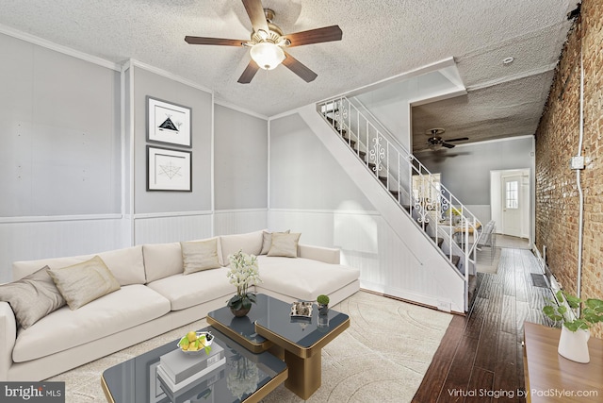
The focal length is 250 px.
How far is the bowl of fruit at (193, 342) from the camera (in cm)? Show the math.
Opposite edges: (177, 342), (212, 342)
Physical size: about 21.5 cm
Size in pixels = 212 - 177 = 35 px
Distance = focal length * physical size / size in pixels = 250 * 21.5 / 35 = 153.6 cm
